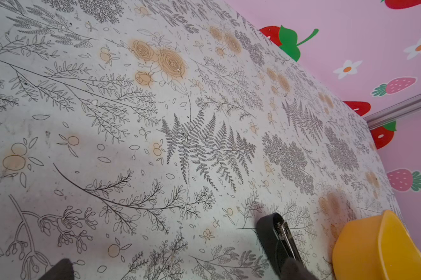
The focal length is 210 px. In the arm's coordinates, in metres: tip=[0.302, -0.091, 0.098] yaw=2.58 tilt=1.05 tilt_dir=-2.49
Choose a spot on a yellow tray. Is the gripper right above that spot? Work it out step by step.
Yellow tray: pixel (379, 272)
Going straight down, the gripper lands at: (114, 270)
Error right in the image ≈ 0.308 m
Error up in the image ≈ -0.003 m
Image right, in the arm's axes = (cos(yaw), sin(yaw)) = (cos(2.58), sin(2.58)) = (-0.846, 0.533)
Image up, in the arm's axes = (-sin(yaw), cos(yaw)) = (-0.533, -0.846)
Move = error right × image right + error up × image up = 0.308 × (-0.846, 0.533) + (-0.003) × (-0.533, -0.846) = (-0.259, 0.167) m
New position = tip + move = (0.302, -0.091) + (-0.259, 0.167) = (0.043, 0.076) m
Length of the move = √((-0.259)² + 0.167²) = 0.308 m
Lined up (within 0.02 m)? 0.308 ≥ 0.02, so no
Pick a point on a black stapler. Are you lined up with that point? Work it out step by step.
Black stapler: pixel (276, 238)
Going straight down, the gripper lands at: (114, 270)
Error right in the image ≈ 0.170 m
Error up in the image ≈ 0.028 m
Image right, in the arm's axes = (cos(yaw), sin(yaw)) = (cos(2.58), sin(2.58)) = (-0.846, 0.533)
Image up, in the arm's axes = (-sin(yaw), cos(yaw)) = (-0.533, -0.846)
Move = error right × image right + error up × image up = 0.170 × (-0.846, 0.533) + 0.028 × (-0.533, -0.846) = (-0.159, 0.067) m
New position = tip + move = (0.302, -0.091) + (-0.159, 0.067) = (0.143, -0.024) m
Length of the move = √((-0.159)² + 0.067²) = 0.173 m
Lined up (within 0.02 m)? 0.173 ≥ 0.02, so no
